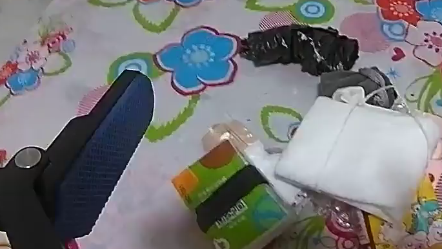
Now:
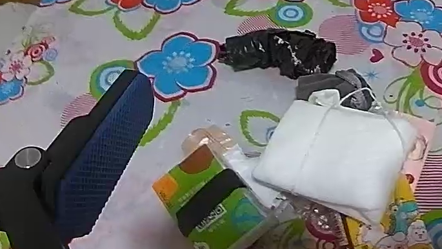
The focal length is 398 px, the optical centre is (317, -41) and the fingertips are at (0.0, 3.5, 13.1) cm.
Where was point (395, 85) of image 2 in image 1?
[416, 84]
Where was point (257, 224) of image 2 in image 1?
[279, 220]
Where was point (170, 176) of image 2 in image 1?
[190, 171]
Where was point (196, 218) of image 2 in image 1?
[215, 213]
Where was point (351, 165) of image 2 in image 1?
[375, 163]
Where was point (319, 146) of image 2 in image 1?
[342, 143]
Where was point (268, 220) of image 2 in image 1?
[289, 217]
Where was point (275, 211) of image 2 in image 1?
[296, 207]
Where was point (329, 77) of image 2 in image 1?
[352, 75]
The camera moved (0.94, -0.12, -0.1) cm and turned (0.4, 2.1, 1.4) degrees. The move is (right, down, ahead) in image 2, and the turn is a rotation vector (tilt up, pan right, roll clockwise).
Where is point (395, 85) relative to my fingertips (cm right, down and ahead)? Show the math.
Match in image 1: (416, 84)
Lens distortion: too large to triangulate
Depth by eye ≈ 35.0 cm
Right of the camera ≈ 7.2 cm
Down from the camera ≈ 11.5 cm
From the fingertips = (right, down, depth) − fingertips = (7.2, 11.5, 35.0) − (0.0, 3.5, 13.1) = (7.2, 8.0, 21.9) cm
Between the fingers? no
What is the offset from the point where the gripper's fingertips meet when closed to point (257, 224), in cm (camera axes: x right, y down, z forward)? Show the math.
Match in image 1: (279, 220)
Lens distortion: too large to triangulate
Depth by eye ≈ 19.6 cm
Right of the camera ≈ -3.5 cm
Down from the camera ≈ 15.6 cm
From the fingertips = (right, down, depth) − fingertips = (-3.5, 15.6, 19.6) − (0.0, 3.5, 13.1) = (-3.5, 12.1, 6.5) cm
Between the fingers? no
